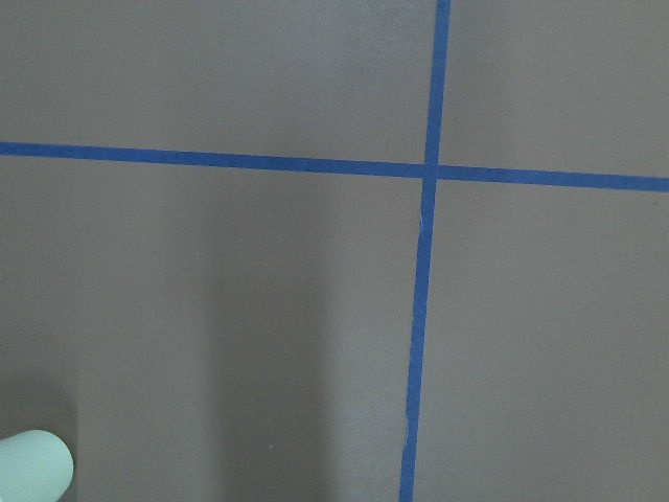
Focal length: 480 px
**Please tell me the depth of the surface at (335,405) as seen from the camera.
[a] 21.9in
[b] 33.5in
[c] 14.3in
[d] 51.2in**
c

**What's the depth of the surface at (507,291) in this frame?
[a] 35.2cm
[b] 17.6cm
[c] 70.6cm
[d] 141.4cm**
a

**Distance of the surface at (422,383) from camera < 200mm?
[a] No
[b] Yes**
a

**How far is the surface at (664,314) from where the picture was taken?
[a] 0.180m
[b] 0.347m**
b

